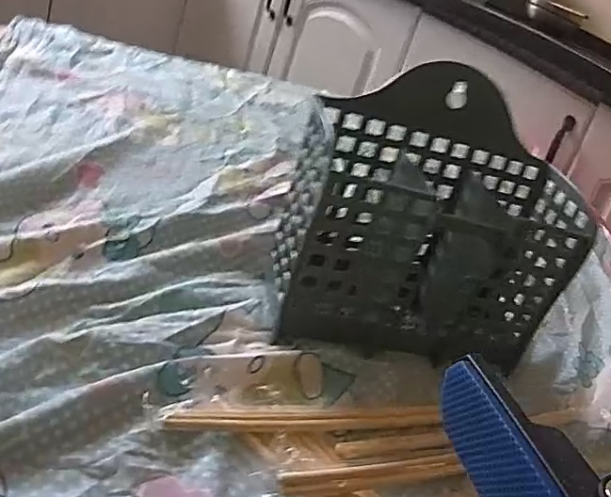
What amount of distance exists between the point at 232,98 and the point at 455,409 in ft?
1.83

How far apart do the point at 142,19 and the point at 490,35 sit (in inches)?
41.34

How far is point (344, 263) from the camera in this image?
308 mm

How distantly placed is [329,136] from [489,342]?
6.85 inches

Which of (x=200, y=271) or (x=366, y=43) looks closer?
(x=200, y=271)

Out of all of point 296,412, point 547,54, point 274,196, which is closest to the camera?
point 296,412

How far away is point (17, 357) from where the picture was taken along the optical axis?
0.24 meters

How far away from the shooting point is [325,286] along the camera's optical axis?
0.31 metres

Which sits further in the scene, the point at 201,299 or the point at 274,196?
the point at 274,196

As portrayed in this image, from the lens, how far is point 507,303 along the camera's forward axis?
0.34 meters

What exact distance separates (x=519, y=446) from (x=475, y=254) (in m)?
0.23

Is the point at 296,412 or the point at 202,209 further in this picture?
the point at 202,209

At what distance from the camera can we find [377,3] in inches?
42.66

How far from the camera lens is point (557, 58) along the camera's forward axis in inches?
31.82

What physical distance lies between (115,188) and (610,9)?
1.32 metres

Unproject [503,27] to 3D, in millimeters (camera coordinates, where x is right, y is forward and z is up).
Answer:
(337, 868, 350)

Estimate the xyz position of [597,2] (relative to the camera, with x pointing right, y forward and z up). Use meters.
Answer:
(0.753, 1.221, 0.580)

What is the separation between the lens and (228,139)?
521mm

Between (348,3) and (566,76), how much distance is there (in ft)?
1.71

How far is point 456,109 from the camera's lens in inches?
13.44

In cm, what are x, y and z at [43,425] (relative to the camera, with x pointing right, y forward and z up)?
(-10.6, 21.7, -7.6)

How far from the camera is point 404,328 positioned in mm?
340

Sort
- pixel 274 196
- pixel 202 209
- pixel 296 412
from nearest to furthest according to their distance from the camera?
pixel 296 412 → pixel 202 209 → pixel 274 196
